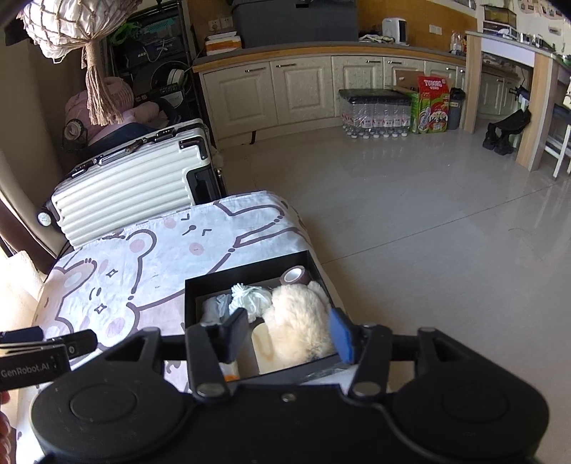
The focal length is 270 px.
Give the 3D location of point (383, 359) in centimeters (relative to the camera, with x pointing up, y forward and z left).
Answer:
(-3.2, 6.9, -2.7)

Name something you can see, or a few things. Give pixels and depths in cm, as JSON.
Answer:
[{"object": "white ribbed suitcase", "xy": [128, 186], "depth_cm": 55.9}, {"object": "brown tape roll", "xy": [294, 276], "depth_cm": 41.0}, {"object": "bear-print cloth", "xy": [149, 257], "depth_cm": 53.7}, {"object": "white yarn ball", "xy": [249, 298], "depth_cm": 37.6}, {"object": "black open box", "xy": [190, 296], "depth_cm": 38.3}, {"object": "cream plush toy", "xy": [296, 321], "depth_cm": 31.1}]

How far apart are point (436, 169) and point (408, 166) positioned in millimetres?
139

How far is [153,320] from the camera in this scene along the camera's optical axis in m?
0.413

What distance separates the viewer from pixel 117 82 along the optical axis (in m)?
0.740

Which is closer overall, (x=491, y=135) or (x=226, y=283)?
(x=226, y=283)

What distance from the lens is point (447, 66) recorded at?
1.315 metres

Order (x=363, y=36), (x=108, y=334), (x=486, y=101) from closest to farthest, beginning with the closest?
1. (x=108, y=334)
2. (x=363, y=36)
3. (x=486, y=101)

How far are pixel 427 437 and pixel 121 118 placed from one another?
64.0 cm

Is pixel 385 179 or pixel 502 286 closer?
pixel 502 286

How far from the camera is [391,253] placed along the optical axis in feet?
2.332

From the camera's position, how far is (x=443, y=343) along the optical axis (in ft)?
0.243

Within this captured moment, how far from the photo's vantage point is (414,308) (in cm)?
57.5

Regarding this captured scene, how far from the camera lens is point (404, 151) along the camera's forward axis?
3.910ft

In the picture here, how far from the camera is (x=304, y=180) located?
104.6 cm

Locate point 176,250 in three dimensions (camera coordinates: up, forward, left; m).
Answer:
(-0.006, 0.544, 0.250)

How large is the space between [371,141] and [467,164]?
0.528 meters

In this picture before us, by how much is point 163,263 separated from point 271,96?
3.776 ft
